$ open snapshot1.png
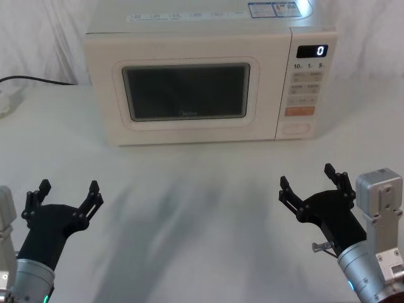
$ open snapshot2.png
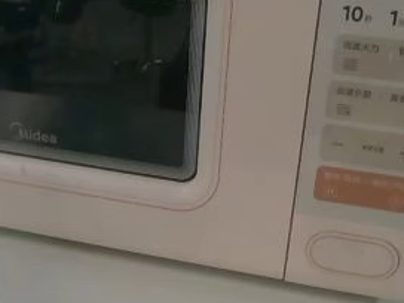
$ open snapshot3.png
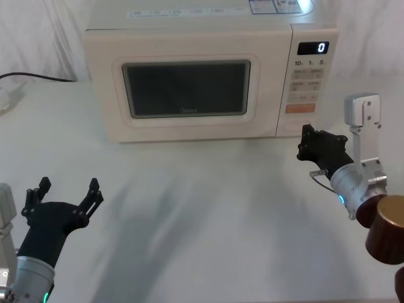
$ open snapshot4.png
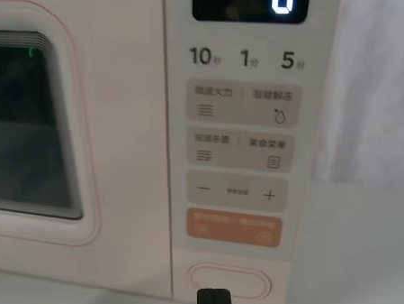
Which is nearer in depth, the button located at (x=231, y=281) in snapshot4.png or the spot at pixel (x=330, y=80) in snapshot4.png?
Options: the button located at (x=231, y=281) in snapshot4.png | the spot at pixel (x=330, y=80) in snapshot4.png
the button located at (x=231, y=281) in snapshot4.png
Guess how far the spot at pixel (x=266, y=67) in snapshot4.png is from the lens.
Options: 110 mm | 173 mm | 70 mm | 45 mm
173 mm
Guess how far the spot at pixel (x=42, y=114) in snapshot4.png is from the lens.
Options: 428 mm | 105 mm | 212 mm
212 mm
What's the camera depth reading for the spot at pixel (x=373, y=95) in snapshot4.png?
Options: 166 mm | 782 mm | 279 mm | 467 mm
467 mm
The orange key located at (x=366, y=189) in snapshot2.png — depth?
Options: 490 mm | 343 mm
343 mm
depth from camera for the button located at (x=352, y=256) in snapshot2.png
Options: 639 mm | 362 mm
362 mm
